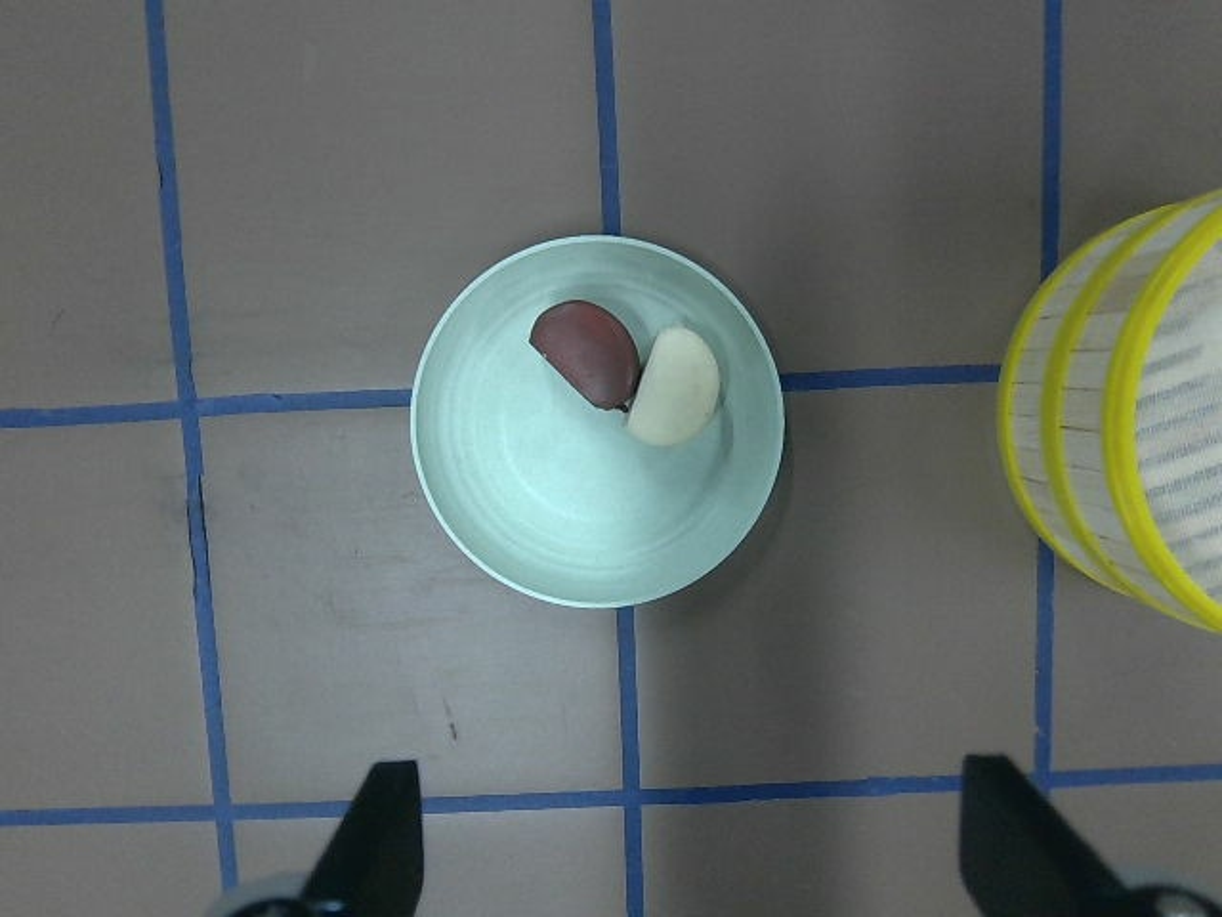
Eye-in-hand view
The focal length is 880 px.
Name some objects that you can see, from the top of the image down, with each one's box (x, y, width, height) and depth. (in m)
- yellow white mesh basket: [999, 193, 223, 437], 0.381 m
- light green plate: [411, 235, 372, 373], 0.499 m
- dark red toy food: [529, 300, 113, 111], 0.450 m
- white toy food: [626, 327, 94, 120], 0.456 m

